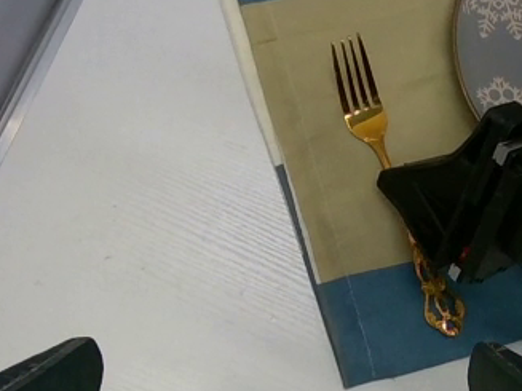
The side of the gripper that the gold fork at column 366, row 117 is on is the right.
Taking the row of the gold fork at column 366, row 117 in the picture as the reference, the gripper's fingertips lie below it.
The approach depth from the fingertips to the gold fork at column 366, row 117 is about 10 inches.
